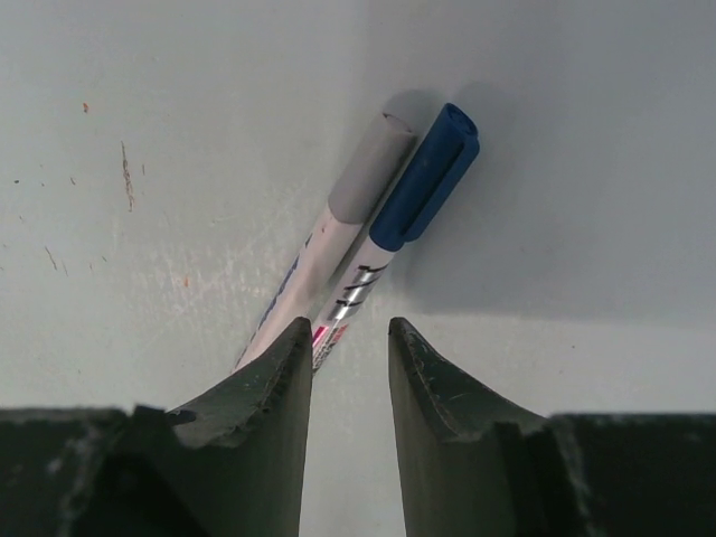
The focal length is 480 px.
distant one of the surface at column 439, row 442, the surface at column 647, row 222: surface at column 647, row 222
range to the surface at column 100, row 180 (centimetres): 16.3
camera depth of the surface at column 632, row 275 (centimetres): 13.5
